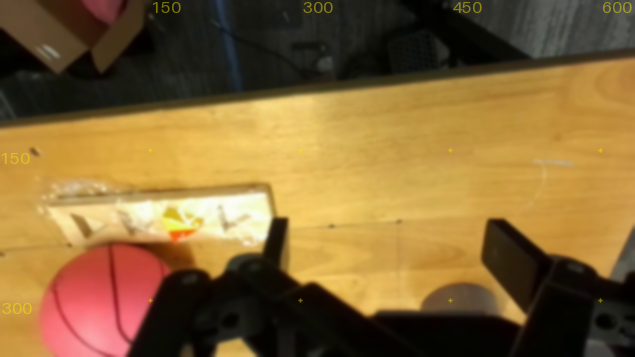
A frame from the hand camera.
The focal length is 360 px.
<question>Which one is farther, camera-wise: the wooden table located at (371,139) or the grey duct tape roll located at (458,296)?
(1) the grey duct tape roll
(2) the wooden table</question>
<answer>(1)</answer>
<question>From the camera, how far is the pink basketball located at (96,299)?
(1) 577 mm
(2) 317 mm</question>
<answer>(2)</answer>
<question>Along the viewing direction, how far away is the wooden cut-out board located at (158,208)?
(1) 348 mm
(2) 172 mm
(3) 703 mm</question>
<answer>(1)</answer>
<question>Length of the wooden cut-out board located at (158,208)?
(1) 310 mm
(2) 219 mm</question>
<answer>(2)</answer>
